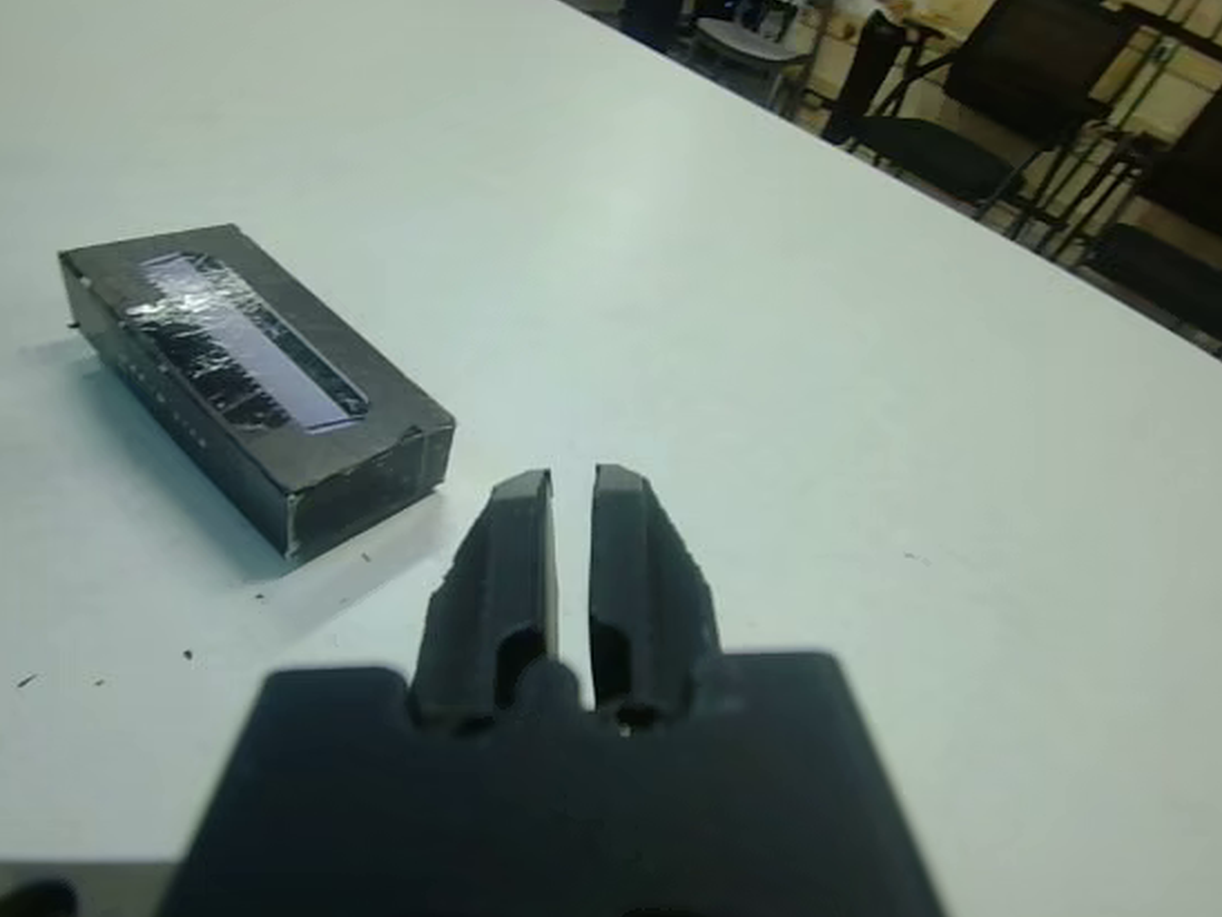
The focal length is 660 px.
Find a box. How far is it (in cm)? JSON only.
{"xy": [306, 427], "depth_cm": 17.6}
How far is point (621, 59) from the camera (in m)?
0.590
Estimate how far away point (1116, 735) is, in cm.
20.4
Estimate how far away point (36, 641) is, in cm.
14.5
